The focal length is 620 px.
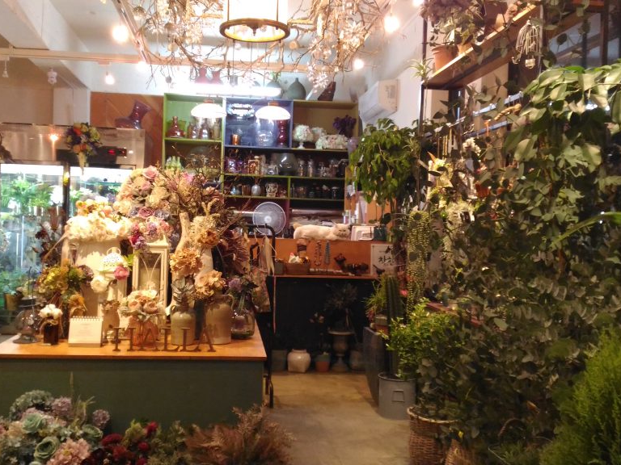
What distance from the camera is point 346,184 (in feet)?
27.0

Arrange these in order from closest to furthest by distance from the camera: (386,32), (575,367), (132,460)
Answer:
(575,367) < (132,460) < (386,32)

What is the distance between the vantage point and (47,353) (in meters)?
2.53

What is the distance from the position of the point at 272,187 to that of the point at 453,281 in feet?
18.6

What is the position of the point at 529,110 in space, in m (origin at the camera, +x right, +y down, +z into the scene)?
(0.71, -0.40, 2.05)

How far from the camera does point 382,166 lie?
4664 millimetres

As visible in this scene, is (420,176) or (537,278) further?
(420,176)

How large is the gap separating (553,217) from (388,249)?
2.81 metres

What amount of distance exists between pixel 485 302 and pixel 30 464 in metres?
1.84

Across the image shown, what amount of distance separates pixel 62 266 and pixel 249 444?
1.23 meters

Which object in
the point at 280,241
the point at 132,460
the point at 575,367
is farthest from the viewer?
the point at 280,241

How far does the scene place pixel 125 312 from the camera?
270 centimetres

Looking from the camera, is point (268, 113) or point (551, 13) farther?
point (268, 113)

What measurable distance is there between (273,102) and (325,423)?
4.65m

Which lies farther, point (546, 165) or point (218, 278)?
point (218, 278)

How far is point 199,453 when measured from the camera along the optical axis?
2.36 m

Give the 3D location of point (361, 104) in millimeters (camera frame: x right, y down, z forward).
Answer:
(656, -1646, 8018)

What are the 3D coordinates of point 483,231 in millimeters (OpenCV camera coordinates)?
(692, -5, 2521)

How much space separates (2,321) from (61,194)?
68.8 inches

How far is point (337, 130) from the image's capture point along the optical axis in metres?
8.68

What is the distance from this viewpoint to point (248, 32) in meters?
2.67

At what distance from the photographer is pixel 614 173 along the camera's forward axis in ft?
7.43

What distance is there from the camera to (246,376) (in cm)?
264
